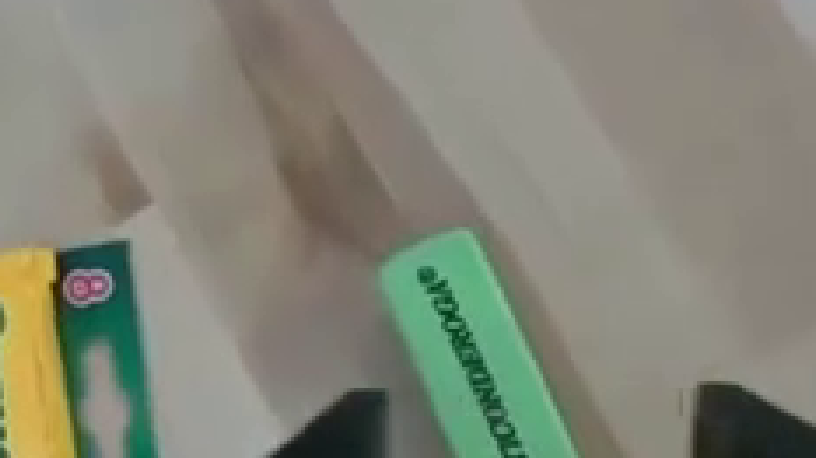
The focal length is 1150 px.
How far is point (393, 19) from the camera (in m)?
0.241
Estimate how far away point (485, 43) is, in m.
0.238
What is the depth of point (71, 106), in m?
0.248
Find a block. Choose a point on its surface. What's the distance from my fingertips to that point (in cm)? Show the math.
Where the fingertips would meet: pixel (561, 450), depth: about 10.9 cm
Block: pixel (485, 382), depth: about 22.0 cm
Forward = object depth - fingertip depth = 22.0 - 10.9 = 11.1 cm
Right of the fingertips: about -0.4 cm
Down from the fingertips: about 0.6 cm
Distance = sqrt(forward^2 + right^2 + down^2) = sqrt(11.1^2 + (-0.4)^2 + 0.6^2) = 11.1 cm
